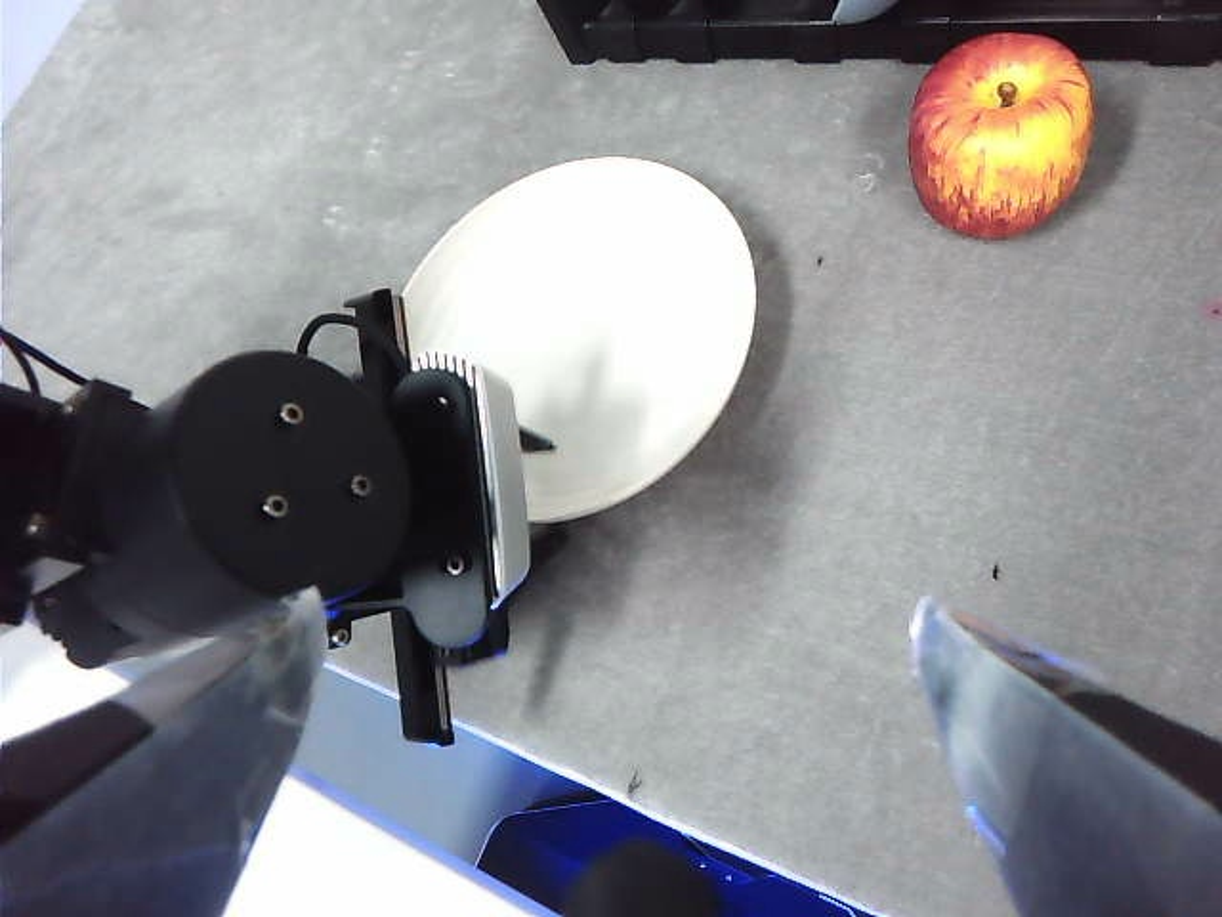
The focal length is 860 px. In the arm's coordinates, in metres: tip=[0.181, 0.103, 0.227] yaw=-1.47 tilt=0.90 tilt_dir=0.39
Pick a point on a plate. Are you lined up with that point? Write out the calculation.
Plate: at (596, 281)
Going straight down, the gripper lands at: (821, 791)
Gap right in the picture ≈ -0.094 m
Gap up in the picture ≈ 0.256 m
Picture right, in the arm's axes = (cos(yaw), sin(yaw)) = (cos(-1.47), sin(-1.47)) = (0.101, -0.995)
Picture up, in the arm's axes = (-sin(yaw), cos(yaw)) = (0.995, 0.101)
Move = gap right × picture right + gap up × picture up = -0.094 × (0.101, -0.995) + 0.256 × (0.995, 0.101) = (0.245, 0.119) m
New position = tip + move = (0.181, 0.103) + (0.245, 0.119) = (0.426, 0.222) m
Distance to move = √(0.245² + 0.119²) = 0.272 m
Lined up (within 0.02 m)? 0.272 ≥ 0.02, so no
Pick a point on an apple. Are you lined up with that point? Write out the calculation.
Apple: at (1003, 109)
Going straight down, the gripper lands at: (821, 791)
Gap right in the picture ≈ 0.101 m
Gap up in the picture ≈ 0.233 m
Picture right, in the arm's axes = (cos(yaw), sin(yaw)) = (cos(-1.47), sin(-1.47)) = (0.101, -0.995)
Picture up, in the arm's axes = (-sin(yaw), cos(yaw)) = (0.995, 0.101)
Move = gap right × picture right + gap up × picture up = 0.101 × (0.101, -0.995) + 0.233 × (0.995, 0.101) = (0.242, -0.077) m
New position = tip + move = (0.181, 0.103) + (0.242, -0.077) = (0.423, 0.026) m
Distance to move = √(0.242² + (-0.077)²) = 0.254 m
Lined up (within 0.02 m)? 0.254 ≥ 0.02, so no
